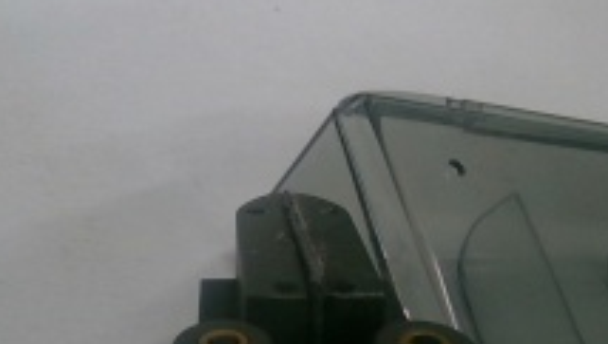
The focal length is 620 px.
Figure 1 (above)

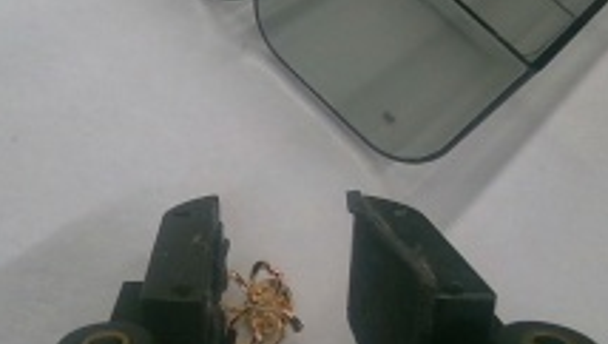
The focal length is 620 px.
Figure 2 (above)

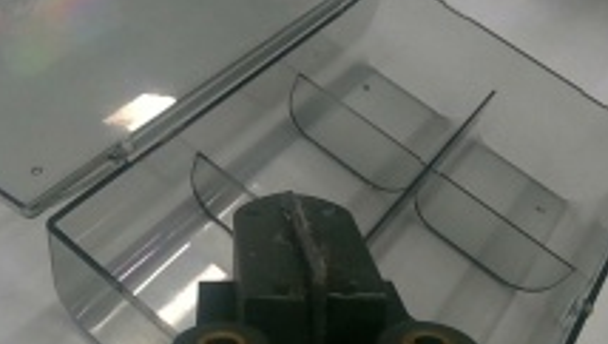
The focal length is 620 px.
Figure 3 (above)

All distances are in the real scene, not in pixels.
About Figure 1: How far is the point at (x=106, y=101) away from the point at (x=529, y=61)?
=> 17.3 centimeters
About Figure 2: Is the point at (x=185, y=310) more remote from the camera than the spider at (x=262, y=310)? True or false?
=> False
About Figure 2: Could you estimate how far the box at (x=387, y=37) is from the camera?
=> 18.3 centimeters
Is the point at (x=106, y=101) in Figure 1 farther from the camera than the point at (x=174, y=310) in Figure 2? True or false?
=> True
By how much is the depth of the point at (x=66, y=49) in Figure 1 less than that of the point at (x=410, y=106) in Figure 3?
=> 13.7 centimeters
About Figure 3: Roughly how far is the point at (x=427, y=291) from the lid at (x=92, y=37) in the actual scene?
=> 16.8 centimeters
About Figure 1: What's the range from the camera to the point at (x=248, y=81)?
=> 17.4 centimeters
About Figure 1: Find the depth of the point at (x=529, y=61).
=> 25.5 centimeters
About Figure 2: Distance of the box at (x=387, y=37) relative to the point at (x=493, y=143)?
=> 4.1 centimeters
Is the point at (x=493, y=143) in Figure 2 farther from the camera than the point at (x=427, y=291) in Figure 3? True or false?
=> False
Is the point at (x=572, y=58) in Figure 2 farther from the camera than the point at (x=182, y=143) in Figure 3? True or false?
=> True
